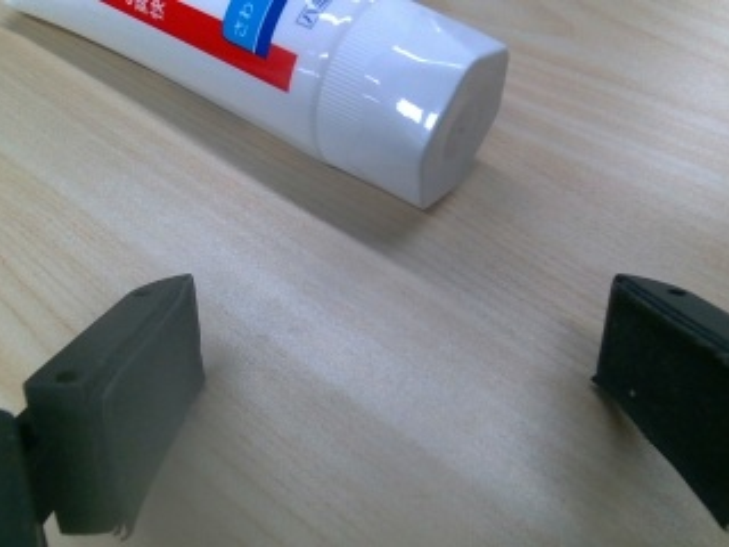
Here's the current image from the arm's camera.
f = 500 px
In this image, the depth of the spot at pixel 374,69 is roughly 9.5 cm.
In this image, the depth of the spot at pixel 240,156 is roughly 13.1 cm.
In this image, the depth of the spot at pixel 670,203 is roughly 12.6 cm.
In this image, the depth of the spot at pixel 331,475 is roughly 9.6 cm.
